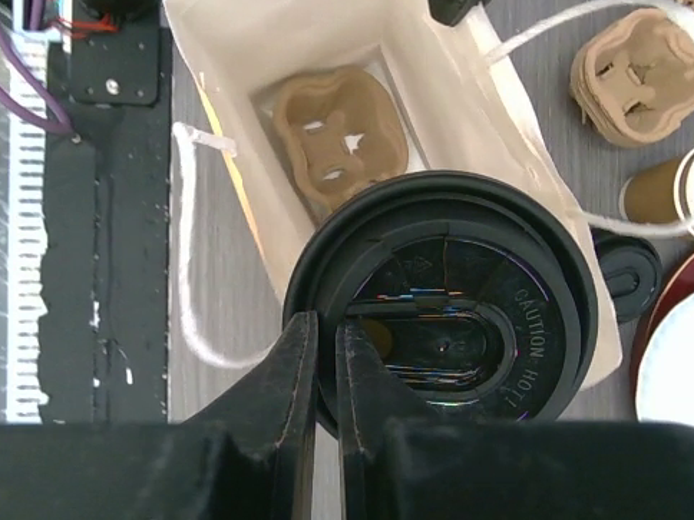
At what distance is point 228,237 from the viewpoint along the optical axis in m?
0.487

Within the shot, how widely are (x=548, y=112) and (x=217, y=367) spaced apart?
1.274 ft

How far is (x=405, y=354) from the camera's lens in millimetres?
152

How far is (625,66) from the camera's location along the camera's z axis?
525 millimetres

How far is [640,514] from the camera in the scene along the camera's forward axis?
31 mm

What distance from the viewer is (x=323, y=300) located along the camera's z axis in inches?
5.76

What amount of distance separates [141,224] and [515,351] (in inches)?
15.54

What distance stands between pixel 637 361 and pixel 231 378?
15.02 inches

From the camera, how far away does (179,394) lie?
0.481 metres

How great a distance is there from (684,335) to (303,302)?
49.9 cm

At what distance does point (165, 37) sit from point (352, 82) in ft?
0.584

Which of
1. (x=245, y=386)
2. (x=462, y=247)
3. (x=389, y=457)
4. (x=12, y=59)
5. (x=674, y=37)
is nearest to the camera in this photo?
(x=389, y=457)

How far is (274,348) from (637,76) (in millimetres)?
540

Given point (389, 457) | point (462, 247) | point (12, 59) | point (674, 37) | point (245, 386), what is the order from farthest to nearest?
point (674, 37) > point (12, 59) > point (462, 247) > point (245, 386) > point (389, 457)

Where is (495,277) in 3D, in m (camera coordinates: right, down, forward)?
(0.039, 0.004, 0.147)

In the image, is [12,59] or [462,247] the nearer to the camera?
[462,247]

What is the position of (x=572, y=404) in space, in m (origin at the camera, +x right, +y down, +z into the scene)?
(0.218, 0.140, 0.545)

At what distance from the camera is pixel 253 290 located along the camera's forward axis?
0.491 m

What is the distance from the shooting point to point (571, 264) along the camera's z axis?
0.497 ft

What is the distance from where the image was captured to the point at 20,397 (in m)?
0.456

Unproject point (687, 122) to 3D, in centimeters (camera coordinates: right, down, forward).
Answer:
(34.1, -13.8, 56.4)

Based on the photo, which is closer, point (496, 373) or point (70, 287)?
point (496, 373)
